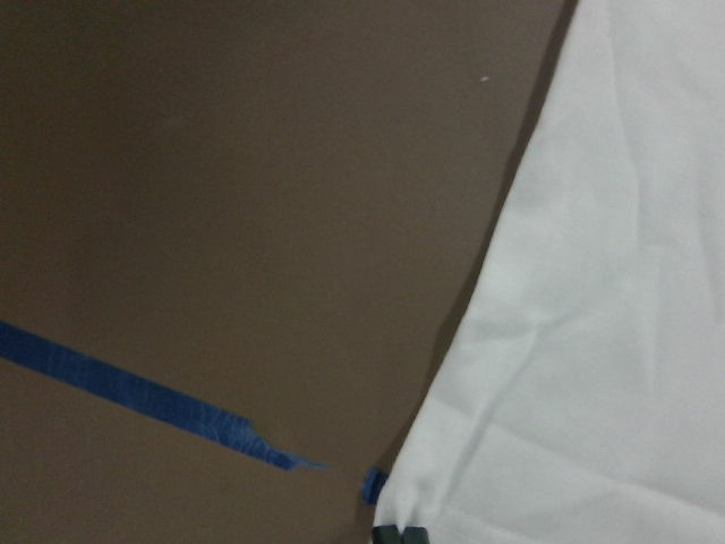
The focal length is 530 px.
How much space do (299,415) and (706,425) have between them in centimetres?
12.3

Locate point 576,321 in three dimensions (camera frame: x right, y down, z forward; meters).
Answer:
(0.063, 0.014, 0.157)

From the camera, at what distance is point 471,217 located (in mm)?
155

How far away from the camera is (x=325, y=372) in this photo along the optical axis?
15.5 cm

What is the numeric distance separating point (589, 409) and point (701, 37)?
4.54 inches

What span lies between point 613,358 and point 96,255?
15.4 centimetres

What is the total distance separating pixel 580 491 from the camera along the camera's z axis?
159 millimetres

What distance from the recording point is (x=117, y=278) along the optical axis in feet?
0.496

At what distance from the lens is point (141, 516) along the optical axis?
0.154 m

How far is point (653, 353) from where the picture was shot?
0.519ft

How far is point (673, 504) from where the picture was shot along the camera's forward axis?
160 mm

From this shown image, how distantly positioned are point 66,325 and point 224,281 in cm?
4.7

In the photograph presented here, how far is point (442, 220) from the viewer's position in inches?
6.09

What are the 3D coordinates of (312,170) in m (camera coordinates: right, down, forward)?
(-0.015, -0.030, 0.152)

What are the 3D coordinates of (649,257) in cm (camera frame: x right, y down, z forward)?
(8.6, -0.5, 15.7)

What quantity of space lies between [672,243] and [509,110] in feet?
0.207

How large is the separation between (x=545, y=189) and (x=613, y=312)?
42 mm

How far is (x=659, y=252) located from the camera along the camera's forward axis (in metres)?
0.157
